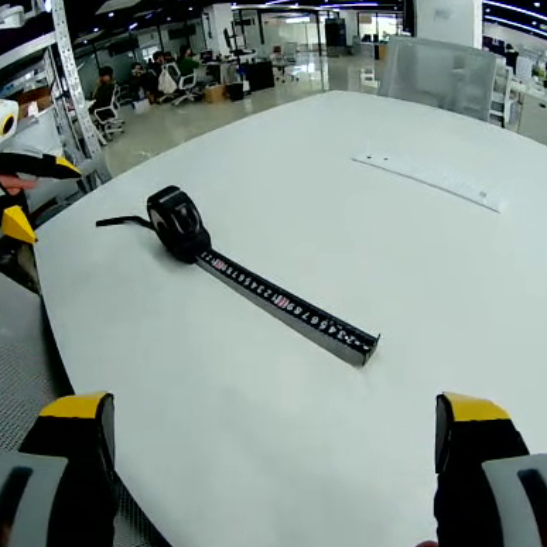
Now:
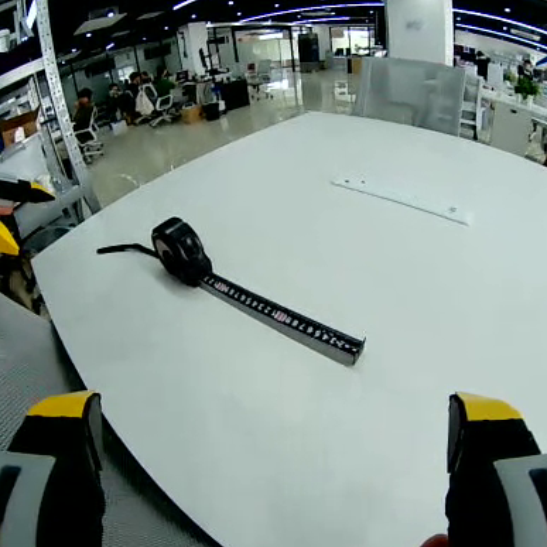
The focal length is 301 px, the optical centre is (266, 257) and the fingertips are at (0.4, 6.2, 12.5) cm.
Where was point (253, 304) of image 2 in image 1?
[252, 286]
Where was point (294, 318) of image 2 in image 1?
[297, 305]
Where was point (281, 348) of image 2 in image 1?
[282, 338]
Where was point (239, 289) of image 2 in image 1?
[238, 267]
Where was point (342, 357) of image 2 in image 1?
[351, 356]
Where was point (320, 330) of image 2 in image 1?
[326, 320]
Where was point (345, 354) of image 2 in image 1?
[355, 352]
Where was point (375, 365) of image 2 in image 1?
[388, 364]
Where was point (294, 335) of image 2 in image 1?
[297, 326]
